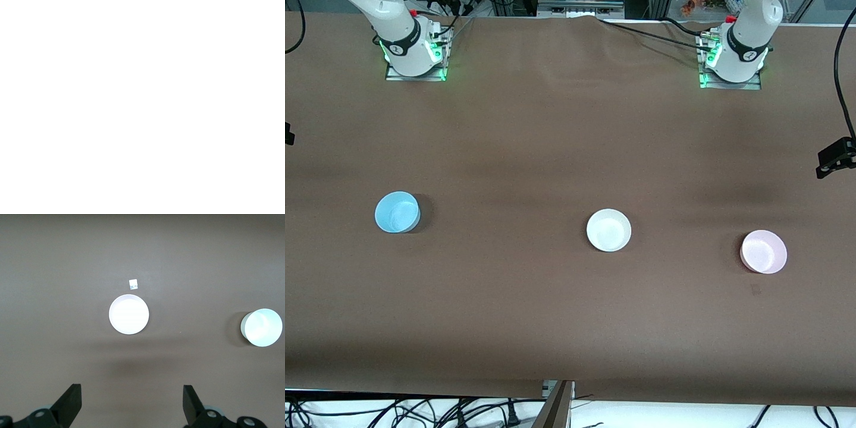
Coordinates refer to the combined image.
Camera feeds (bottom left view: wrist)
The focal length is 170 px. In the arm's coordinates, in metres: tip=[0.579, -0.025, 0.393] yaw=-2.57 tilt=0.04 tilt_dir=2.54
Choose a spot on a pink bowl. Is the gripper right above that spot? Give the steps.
Pink bowl: pixel (129, 314)
Spot straight below the gripper: (138, 326)
Error right in the picture ≈ -0.030 m
Error up in the picture ≈ 0.041 m
Picture right, in the arm's axes = (cos(yaw), sin(yaw)) = (cos(-2.57), sin(-2.57)) = (-0.841, -0.541)
Picture up, in the arm's axes = (-sin(yaw), cos(yaw)) = (0.541, -0.841)
Move = error right · picture right + error up · picture up = -0.030 · (-0.841, -0.541) + 0.041 · (0.541, -0.841) = (0.047, -0.018) m
Goal = tip + move = (0.579, -0.025) + (0.047, -0.018) = (0.626, -0.043) m
Length of the move = √(0.047² + (-0.018)²) = 0.050 m
Lined up (within 0.02 m)? 0.050 ≥ 0.02, so no
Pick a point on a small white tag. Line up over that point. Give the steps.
Small white tag: pixel (133, 283)
Spot straight below the gripper: (138, 326)
Error right in the picture ≈ -0.014 m
Error up in the picture ≈ 0.137 m
Picture right, in the arm's axes = (cos(yaw), sin(yaw)) = (cos(-2.57), sin(-2.57)) = (-0.841, -0.541)
Picture up, in the arm's axes = (-sin(yaw), cos(yaw)) = (0.541, -0.841)
Move = error right · picture right + error up · picture up = -0.014 · (-0.841, -0.541) + 0.137 · (0.541, -0.841) = (0.086, -0.108) m
Goal = tip + move = (0.579, -0.025) + (0.086, -0.108) = (0.665, -0.133) m
Length of the move = √(0.086² + (-0.108)²) = 0.138 m
Lined up before moving (within 0.02 m)? 0.138 ≥ 0.02, so no
